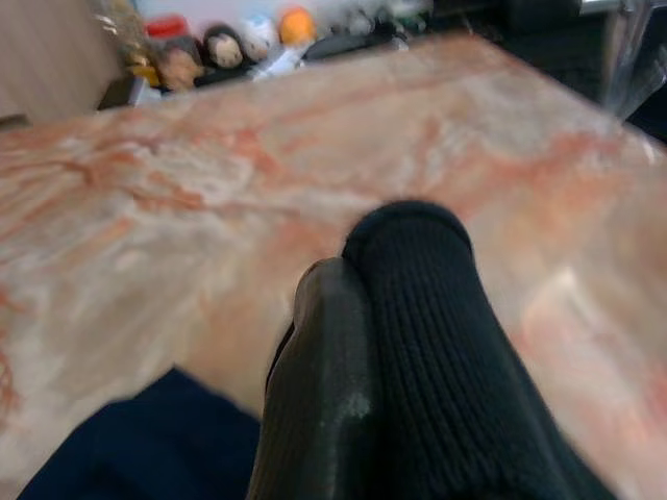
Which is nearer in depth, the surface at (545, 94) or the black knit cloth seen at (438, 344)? the black knit cloth seen at (438, 344)
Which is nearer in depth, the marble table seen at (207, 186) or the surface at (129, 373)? the surface at (129, 373)
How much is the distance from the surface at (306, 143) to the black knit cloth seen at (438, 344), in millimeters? 447 mm
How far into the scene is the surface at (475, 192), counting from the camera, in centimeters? 37.5 cm
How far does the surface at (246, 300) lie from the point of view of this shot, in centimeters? 32.1 cm
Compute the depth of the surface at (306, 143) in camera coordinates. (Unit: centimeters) 48.7 cm
